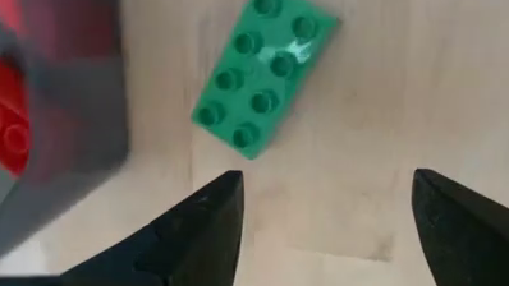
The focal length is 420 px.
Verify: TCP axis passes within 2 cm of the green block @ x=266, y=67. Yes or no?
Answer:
No
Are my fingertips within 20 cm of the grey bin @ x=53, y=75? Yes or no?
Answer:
Yes
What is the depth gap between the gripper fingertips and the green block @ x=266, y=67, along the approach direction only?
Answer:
Roughly 1.9 in.
